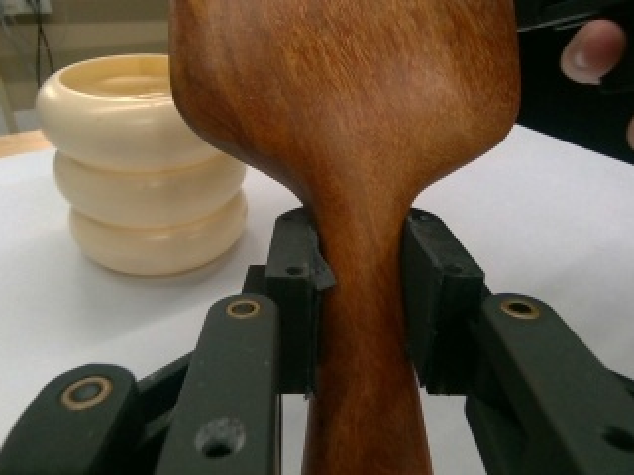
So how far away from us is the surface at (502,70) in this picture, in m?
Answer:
0.09m
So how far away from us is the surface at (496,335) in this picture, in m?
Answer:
0.06m
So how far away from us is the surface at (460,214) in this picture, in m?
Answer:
0.33m
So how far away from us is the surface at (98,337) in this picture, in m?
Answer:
0.21m
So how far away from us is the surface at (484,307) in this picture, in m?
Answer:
0.07m
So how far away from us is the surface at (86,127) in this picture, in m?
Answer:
0.19m
